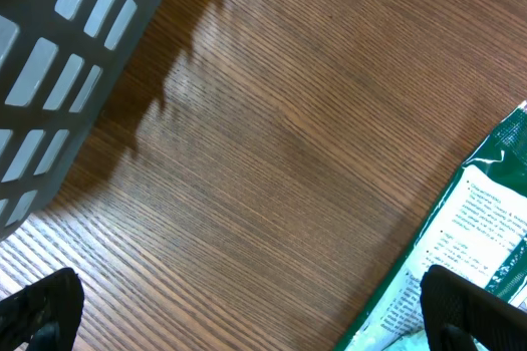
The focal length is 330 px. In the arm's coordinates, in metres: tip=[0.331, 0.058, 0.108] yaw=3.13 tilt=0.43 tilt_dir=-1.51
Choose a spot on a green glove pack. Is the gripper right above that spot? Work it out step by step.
Green glove pack: pixel (494, 234)
Where the gripper would land: (258, 217)
Gap right in the image ≈ 0.143 m
Gap up in the image ≈ -0.006 m
Image right, in the arm's axes = (cos(yaw), sin(yaw)) = (cos(3.13), sin(3.13)) = (-1.000, 0.012)
Image up, in the arm's axes = (-sin(yaw), cos(yaw)) = (-0.012, -1.000)
Move = gap right * image right + gap up * image up = 0.143 * (-1.000, 0.012) + (-0.006) * (-0.012, -1.000) = (-0.143, 0.008) m
New position = tip + move = (0.331, 0.058) + (-0.143, 0.008) = (0.188, 0.066) m
Length of the move = sqrt((-0.143)^2 + 0.008^2) = 0.143 m
Lined up (within 0.02 m)? 0.143 >= 0.02, so no
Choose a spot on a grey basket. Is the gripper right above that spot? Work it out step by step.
Grey basket: pixel (32, 46)
Where the gripper would land: (258, 217)
Gap right in the image ≈ -0.086 m
Gap up in the image ≈ 0.079 m
Image right, in the arm's axes = (cos(yaw), sin(yaw)) = (cos(3.13), sin(3.13)) = (-1.000, 0.012)
Image up, in the arm's axes = (-sin(yaw), cos(yaw)) = (-0.012, -1.000)
Move = gap right * image right + gap up * image up = -0.086 * (-1.000, 0.012) + 0.079 * (-0.012, -1.000) = (0.085, -0.080) m
New position = tip + move = (0.331, 0.058) + (0.085, -0.080) = (0.416, -0.022) m
Length of the move = sqrt(0.085^2 + (-0.080)^2) = 0.117 m
Lined up (within 0.02 m)? 0.117 >= 0.02, so no
